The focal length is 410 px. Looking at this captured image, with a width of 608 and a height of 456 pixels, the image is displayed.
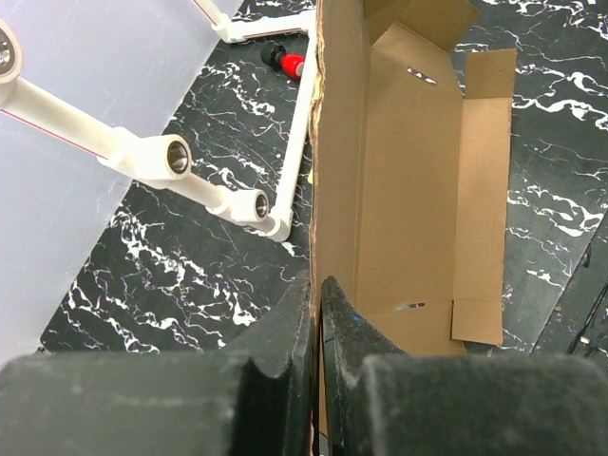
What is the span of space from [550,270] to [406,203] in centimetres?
22.0

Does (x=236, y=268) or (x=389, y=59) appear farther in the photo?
(x=236, y=268)

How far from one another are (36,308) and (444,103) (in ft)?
2.469

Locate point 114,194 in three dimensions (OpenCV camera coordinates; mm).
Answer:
(-348, -62, 772)

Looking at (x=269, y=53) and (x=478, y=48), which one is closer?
(x=478, y=48)

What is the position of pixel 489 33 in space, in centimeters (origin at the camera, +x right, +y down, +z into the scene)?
(27.1, -28.3, 58.3)

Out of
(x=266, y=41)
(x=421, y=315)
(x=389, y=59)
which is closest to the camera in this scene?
(x=389, y=59)

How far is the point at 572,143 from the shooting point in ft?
1.644

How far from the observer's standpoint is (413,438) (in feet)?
0.094

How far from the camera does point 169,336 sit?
26.12 inches

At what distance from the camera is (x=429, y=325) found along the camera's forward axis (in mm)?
434

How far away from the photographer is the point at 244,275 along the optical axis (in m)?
0.638

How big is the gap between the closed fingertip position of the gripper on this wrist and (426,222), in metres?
0.315

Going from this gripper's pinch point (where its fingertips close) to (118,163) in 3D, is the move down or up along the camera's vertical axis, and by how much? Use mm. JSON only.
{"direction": "up", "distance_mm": 71}

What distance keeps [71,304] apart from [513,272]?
29.10 inches

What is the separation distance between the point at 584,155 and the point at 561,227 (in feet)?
0.321

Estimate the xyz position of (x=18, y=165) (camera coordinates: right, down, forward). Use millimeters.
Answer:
(-425, -93, 630)

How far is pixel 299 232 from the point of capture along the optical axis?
621 millimetres

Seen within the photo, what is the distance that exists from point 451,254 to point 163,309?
1.517 feet

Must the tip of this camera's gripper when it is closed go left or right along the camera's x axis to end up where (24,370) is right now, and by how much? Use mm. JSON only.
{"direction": "left", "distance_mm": 28}

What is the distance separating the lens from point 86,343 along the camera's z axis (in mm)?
728

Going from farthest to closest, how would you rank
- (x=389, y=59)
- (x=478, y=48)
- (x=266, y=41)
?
(x=266, y=41), (x=478, y=48), (x=389, y=59)

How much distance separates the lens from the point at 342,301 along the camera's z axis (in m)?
0.110

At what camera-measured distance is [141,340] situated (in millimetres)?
684

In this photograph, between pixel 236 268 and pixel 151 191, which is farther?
pixel 151 191

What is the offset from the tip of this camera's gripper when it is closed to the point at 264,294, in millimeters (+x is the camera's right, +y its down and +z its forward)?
(-63, 81, 467)

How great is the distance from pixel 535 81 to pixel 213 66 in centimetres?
55.1
